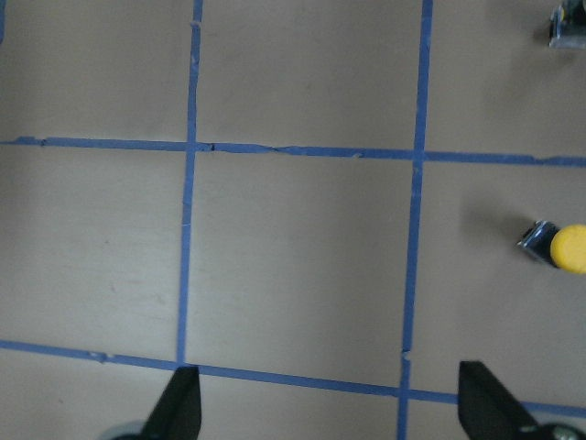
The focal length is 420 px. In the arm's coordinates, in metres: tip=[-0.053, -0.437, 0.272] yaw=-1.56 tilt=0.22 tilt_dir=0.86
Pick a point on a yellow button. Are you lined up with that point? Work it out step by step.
Yellow button: at (569, 243)
Where the gripper would land: (353, 289)
Gap right in the picture ≈ 0.170 m
Gap up in the picture ≈ 0.045 m
Picture right, in the arm's axes = (cos(yaw), sin(yaw)) = (cos(-1.56), sin(-1.56)) = (0.011, -1.000)
Picture up, in the arm's axes = (-sin(yaw), cos(yaw)) = (1.000, 0.011)
Move = gap right × picture right + gap up × picture up = 0.170 × (0.011, -1.000) + 0.045 × (1.000, 0.011) = (0.047, -0.170) m
Goal = tip + move = (-0.053, -0.437) + (0.047, -0.170) = (-0.006, -0.607) m
Length of the move = √(0.047² + (-0.170)²) = 0.176 m
Lined up (within 0.02 m)? 0.176 ≥ 0.02, so no
